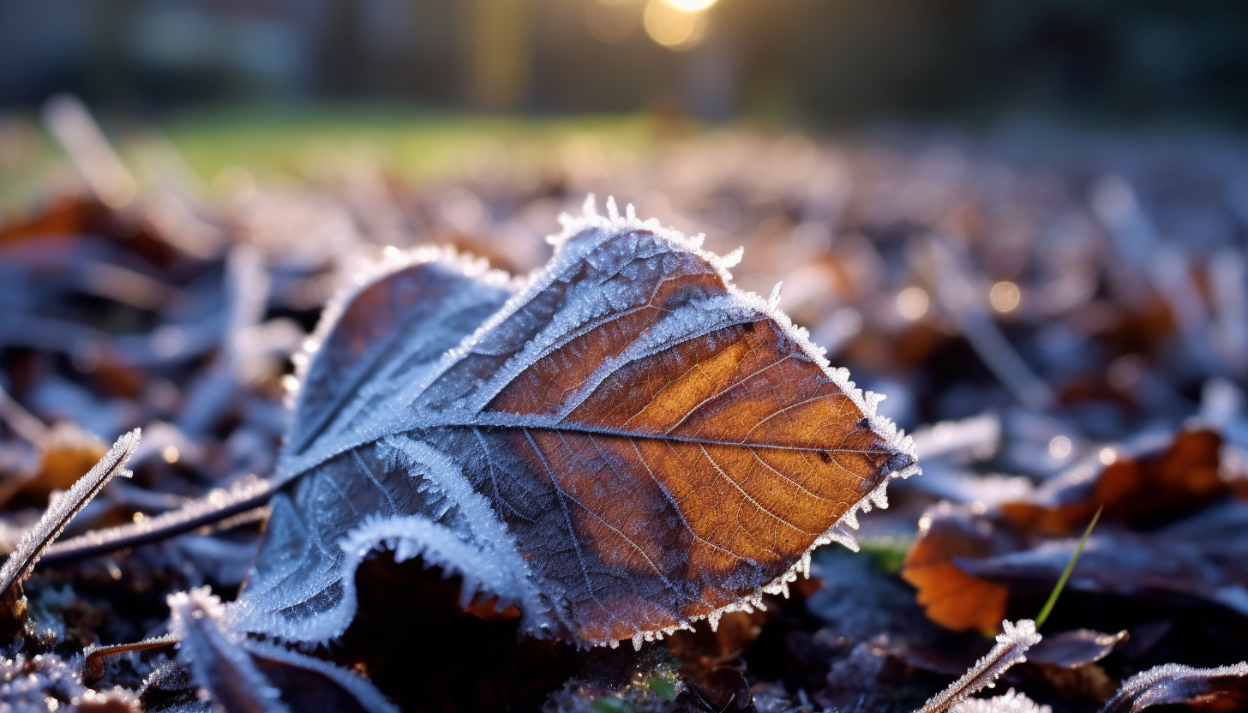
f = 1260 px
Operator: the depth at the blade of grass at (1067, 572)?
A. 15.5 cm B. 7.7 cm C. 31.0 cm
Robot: A.
